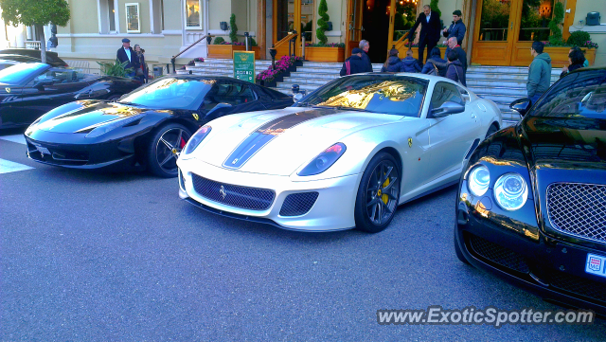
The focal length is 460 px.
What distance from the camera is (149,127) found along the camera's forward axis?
5.31 meters

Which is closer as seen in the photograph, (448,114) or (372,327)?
(372,327)

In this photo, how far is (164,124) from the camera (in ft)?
18.0

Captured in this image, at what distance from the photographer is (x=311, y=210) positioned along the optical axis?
3.51 m

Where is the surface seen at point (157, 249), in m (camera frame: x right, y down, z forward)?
(-1.09, 0.59, 3.48)

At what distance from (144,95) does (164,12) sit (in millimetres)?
12916

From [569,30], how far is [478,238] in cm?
1011

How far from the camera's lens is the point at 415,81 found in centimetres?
493

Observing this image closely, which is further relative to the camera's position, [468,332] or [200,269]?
[200,269]

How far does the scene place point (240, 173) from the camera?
3641mm

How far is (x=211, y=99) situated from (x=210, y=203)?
8.55 feet

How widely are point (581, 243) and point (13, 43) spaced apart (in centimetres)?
2981

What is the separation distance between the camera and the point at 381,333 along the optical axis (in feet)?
8.23

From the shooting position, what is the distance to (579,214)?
91.9 inches

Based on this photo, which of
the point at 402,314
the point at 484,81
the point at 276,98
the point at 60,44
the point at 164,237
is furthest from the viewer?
the point at 60,44

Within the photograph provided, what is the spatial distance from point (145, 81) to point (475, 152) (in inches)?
488

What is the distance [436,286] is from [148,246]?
212 cm

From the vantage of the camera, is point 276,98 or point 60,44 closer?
point 276,98

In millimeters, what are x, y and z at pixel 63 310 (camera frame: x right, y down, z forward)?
(-1359, 791, 2641)

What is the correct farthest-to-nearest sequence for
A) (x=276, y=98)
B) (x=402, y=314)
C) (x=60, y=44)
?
1. (x=60, y=44)
2. (x=276, y=98)
3. (x=402, y=314)

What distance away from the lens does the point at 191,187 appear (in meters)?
4.01

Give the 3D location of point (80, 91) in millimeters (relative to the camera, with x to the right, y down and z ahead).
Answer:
(-4089, -1465, 8555)

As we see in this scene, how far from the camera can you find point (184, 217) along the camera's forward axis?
4188mm
